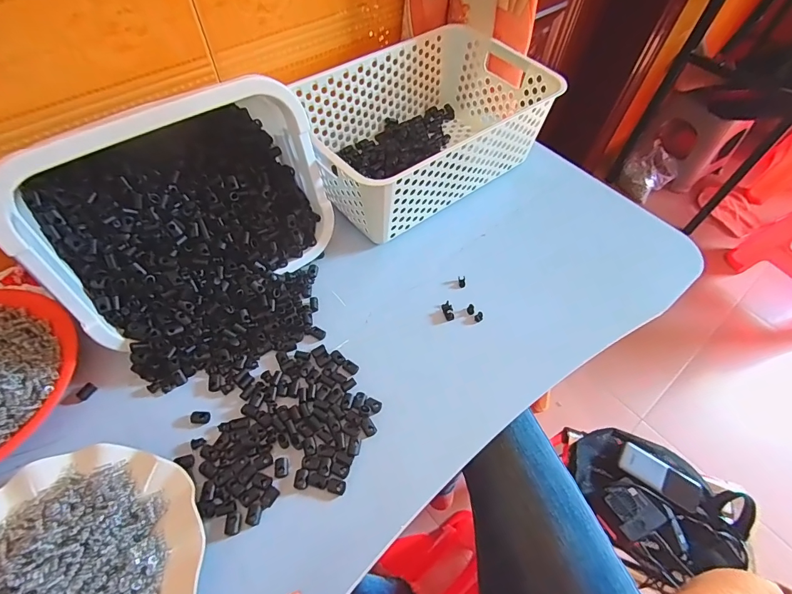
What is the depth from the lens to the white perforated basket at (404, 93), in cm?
51.7
